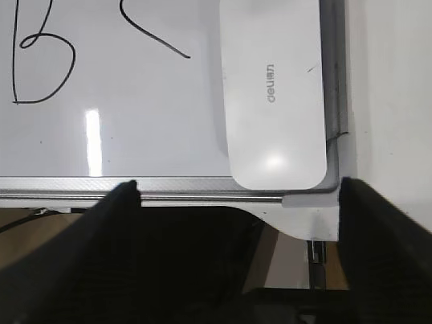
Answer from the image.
- How far past the fingertips, in the pointing direction, is the eraser located at (275, 81)? A rough figure will do.
- That'd be 13 cm.
- The eraser located at (275, 81), relative to the gripper: left side or right side?
- My answer: right.
